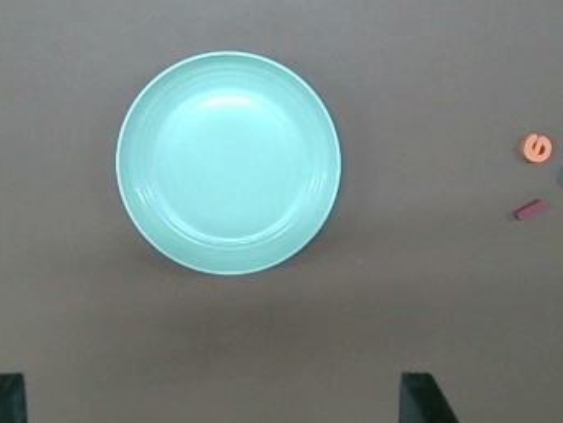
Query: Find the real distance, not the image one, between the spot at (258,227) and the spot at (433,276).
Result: about 17.2 cm
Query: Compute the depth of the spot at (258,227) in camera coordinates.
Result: about 58.1 cm
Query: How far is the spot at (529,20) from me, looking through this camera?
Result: about 56.9 cm
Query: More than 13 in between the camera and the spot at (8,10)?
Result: yes
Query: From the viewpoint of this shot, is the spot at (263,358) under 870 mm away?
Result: yes
